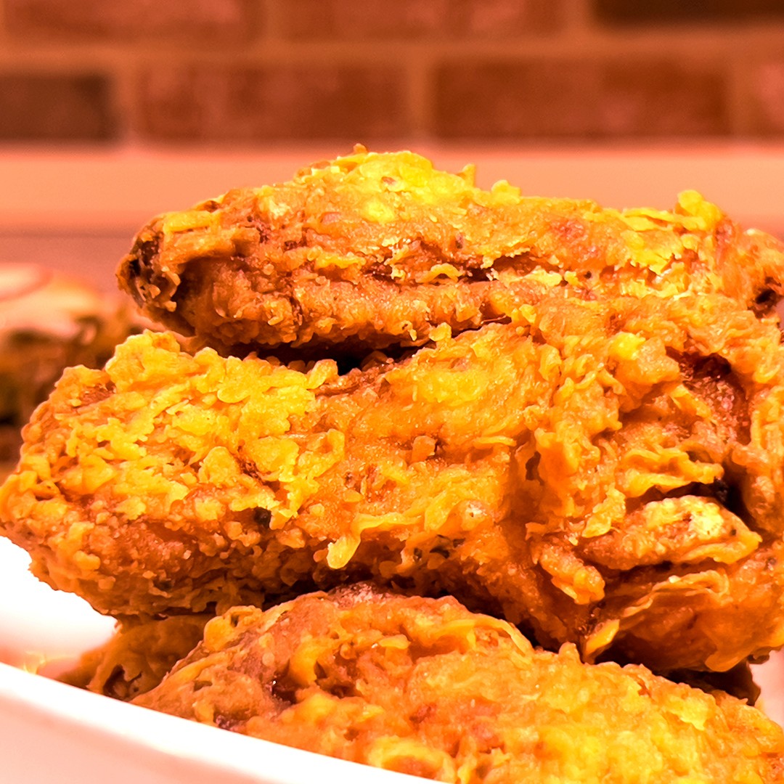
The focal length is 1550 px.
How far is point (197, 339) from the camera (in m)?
0.421
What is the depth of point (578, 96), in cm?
105.1
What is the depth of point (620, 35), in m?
1.023
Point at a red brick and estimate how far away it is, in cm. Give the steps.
Position in the image: (578, 99)
Edge pixels: (435, 99), (724, 99)
Size in pixels = 724 - 435 = 289 px
True size: about 19.5 cm
Distance = focal length * true size / size in pixels = 1550 * 19.5 / 289 = 104.6 cm
